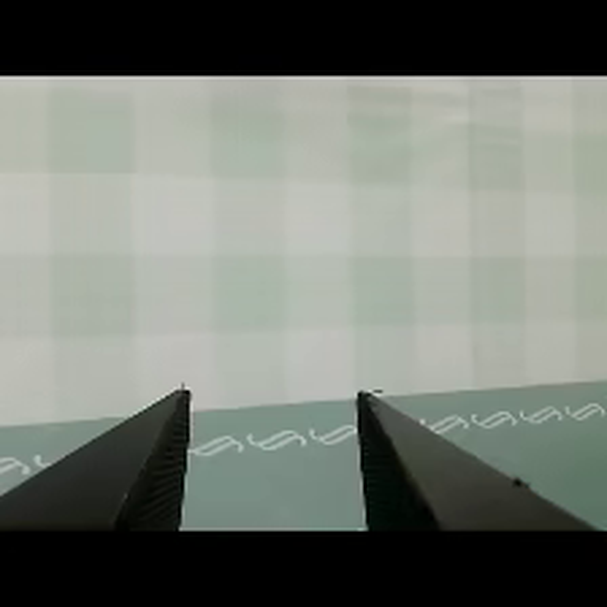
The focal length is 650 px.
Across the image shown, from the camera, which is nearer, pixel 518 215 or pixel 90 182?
pixel 90 182

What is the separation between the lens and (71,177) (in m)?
0.310

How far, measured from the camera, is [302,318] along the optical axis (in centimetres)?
34.8

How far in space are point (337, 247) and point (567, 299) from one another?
16.1 cm

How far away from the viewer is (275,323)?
0.343 metres

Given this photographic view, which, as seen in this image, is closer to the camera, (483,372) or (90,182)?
(90,182)

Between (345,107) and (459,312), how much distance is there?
0.443 feet

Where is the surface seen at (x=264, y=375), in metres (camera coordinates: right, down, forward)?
(-0.010, 0.032, 0.341)

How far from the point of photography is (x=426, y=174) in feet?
1.230

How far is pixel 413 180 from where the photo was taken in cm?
37.2

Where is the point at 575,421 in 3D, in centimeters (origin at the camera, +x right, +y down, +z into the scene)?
(18.5, 6.8, 41.1)

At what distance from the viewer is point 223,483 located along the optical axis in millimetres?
333

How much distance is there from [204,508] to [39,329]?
120 millimetres

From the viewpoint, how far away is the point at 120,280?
0.317 metres

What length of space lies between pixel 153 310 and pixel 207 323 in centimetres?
2.8

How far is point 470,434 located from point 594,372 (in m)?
0.100

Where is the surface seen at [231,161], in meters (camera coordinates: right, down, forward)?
(-0.026, -0.079, 0.336)

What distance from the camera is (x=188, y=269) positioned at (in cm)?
32.8

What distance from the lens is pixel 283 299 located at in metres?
0.345

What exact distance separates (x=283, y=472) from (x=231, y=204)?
0.143 meters
